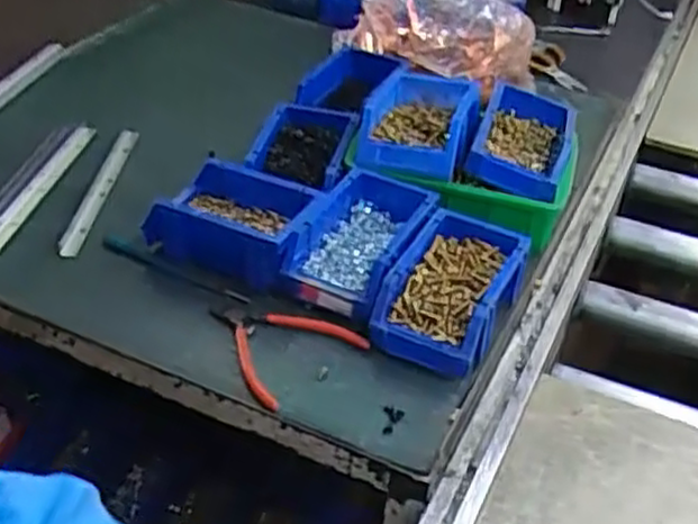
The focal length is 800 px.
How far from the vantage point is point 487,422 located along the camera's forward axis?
710mm

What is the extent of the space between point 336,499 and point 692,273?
1.765 feet

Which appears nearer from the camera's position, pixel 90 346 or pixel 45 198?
pixel 90 346

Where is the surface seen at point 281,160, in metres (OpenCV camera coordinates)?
(-0.075, -0.114, 0.923)

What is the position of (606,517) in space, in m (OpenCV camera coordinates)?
(0.211, 0.210, 0.636)

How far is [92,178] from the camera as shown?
96.4 cm

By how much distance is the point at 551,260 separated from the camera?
897 mm

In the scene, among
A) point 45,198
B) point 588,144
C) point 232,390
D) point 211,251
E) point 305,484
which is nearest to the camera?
point 232,390

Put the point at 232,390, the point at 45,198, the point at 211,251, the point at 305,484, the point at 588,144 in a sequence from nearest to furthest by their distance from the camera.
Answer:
the point at 232,390 < the point at 211,251 < the point at 45,198 < the point at 305,484 < the point at 588,144

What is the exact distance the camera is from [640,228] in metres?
0.996

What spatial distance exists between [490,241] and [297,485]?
441 millimetres

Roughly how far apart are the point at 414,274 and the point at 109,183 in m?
0.412

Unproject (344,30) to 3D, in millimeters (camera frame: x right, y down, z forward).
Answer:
(-5, -353, 1261)

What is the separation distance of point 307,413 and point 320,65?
0.666 metres

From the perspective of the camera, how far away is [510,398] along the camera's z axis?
0.735 meters

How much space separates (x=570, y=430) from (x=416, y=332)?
16.7 centimetres

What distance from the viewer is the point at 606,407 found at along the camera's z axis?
0.735 m

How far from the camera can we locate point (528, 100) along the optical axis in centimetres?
94.3

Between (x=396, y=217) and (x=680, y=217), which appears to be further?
(x=680, y=217)

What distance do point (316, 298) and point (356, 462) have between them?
0.181 m

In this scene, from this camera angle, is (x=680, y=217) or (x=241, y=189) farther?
(x=680, y=217)

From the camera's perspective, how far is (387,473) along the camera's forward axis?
654 millimetres

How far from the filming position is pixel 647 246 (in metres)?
1.002
